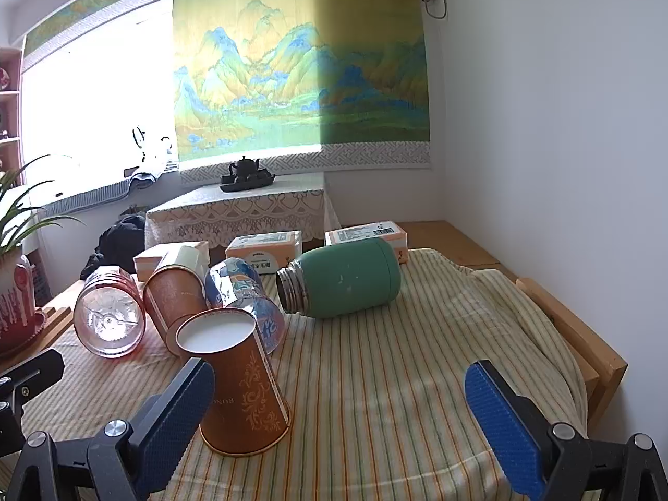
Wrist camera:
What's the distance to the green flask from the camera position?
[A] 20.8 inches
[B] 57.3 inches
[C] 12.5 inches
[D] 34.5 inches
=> [C]
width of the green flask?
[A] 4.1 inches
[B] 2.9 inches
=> [B]
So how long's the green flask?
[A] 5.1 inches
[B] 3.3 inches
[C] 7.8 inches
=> [A]
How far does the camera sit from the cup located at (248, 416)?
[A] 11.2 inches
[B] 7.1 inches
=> [B]
